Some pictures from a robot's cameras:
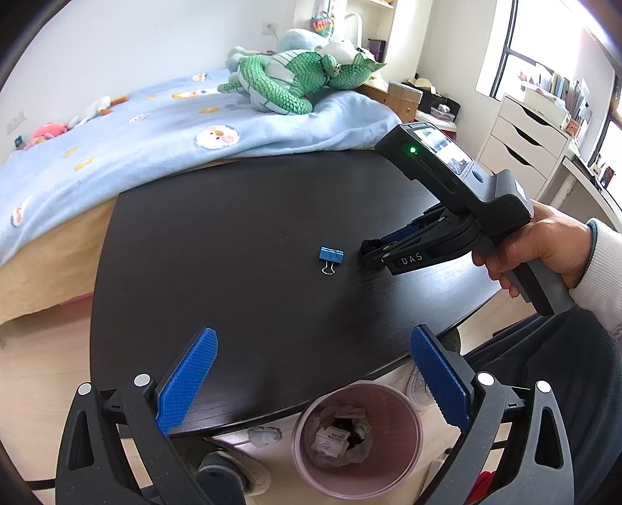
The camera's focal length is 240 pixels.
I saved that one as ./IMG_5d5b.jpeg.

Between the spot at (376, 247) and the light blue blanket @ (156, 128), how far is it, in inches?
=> Approximately 24.1 in.
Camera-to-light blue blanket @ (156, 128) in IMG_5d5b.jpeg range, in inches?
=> Approximately 17.6 in.
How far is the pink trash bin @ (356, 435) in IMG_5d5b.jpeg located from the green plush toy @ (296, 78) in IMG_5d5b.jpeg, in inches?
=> Approximately 32.1 in.
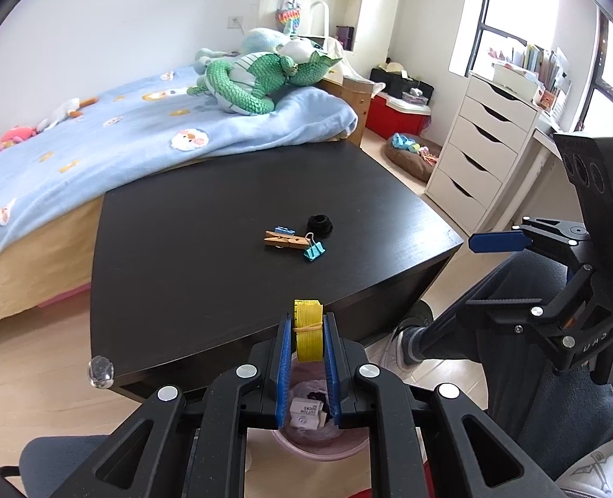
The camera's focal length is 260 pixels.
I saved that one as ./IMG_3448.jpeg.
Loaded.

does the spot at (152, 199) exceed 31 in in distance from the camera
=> No.
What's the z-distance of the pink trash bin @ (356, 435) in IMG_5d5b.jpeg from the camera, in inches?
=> Approximately 16.6 in.
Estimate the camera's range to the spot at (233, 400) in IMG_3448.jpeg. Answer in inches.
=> Approximately 2.5 in.
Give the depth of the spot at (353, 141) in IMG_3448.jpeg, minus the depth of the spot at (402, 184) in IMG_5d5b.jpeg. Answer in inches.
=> 10.0 in.
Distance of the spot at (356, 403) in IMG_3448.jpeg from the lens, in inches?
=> Approximately 2.6 in.
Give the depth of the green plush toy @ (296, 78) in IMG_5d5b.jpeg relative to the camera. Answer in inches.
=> Approximately 16.8 in.
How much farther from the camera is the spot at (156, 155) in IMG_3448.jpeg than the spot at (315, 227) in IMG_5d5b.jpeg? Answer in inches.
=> 5.7 in.
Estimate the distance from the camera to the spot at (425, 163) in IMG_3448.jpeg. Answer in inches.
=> Approximately 50.0 in.
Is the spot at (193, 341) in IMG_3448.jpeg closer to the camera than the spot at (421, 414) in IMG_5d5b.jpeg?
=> Yes.
